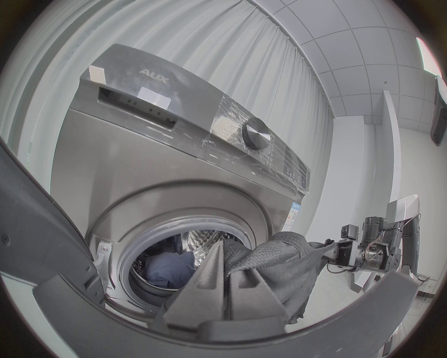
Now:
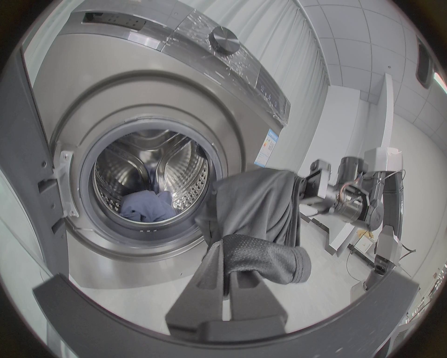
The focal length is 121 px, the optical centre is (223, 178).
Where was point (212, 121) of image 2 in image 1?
[244, 212]
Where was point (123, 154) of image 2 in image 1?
hidden
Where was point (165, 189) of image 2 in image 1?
[188, 249]
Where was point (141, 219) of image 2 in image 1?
[168, 285]
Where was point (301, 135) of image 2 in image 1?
[315, 176]
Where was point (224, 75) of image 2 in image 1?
[256, 170]
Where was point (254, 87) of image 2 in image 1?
[281, 173]
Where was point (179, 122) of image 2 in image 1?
[216, 220]
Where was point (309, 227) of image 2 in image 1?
[333, 268]
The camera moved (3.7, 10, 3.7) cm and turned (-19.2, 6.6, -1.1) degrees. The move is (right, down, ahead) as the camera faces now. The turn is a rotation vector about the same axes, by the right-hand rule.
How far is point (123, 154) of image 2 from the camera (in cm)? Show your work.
In image 1: hidden, so can't triangulate
Depth by eye ≈ 37.6 cm
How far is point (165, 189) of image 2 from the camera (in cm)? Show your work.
In image 1: (188, 249)
Lens distortion: too large to triangulate
Depth by eye ≈ 52.8 cm
